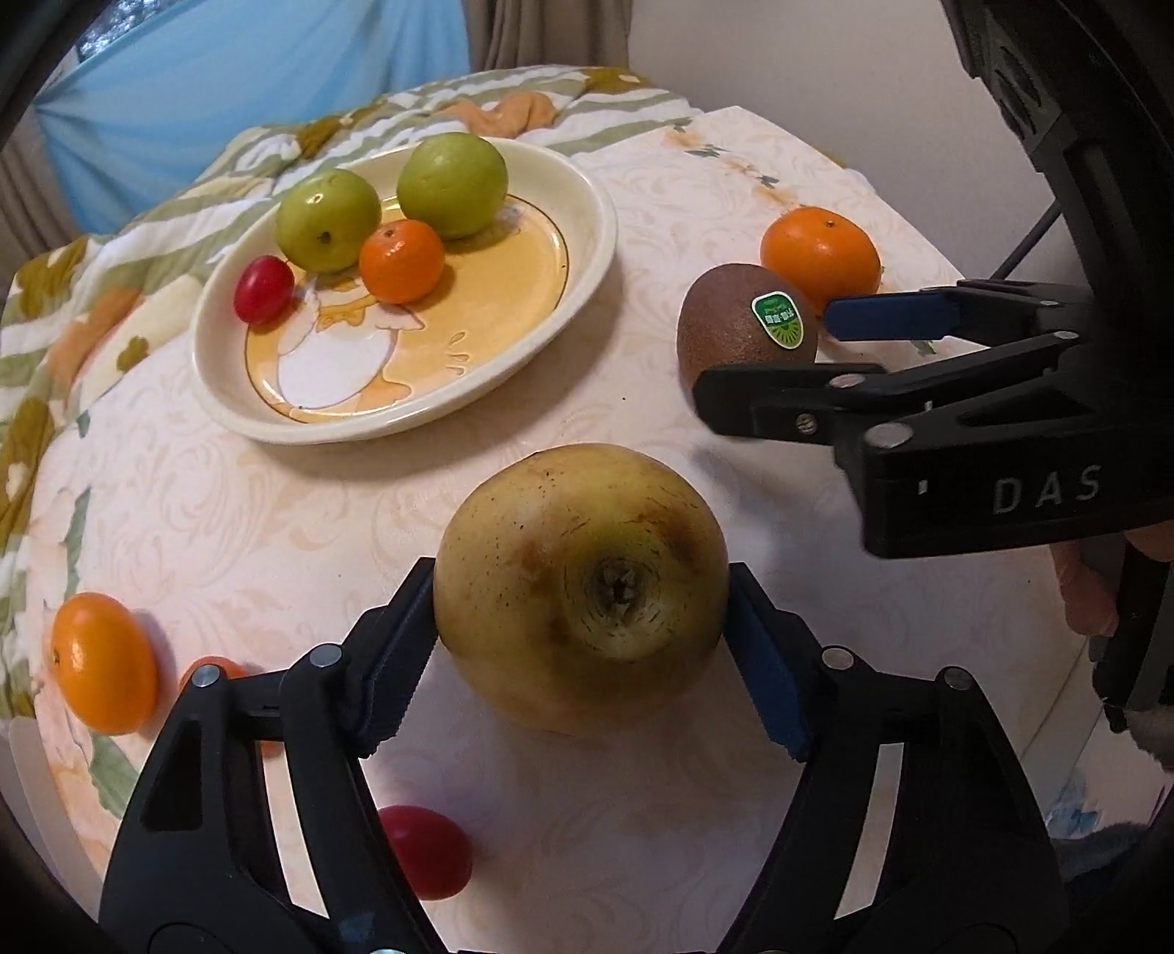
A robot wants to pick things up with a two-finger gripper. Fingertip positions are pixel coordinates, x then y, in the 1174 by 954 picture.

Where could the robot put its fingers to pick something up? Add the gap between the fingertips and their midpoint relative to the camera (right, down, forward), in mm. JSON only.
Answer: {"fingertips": [[346, 306], [470, 255]], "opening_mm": 59, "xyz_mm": [-77, -74, 177]}

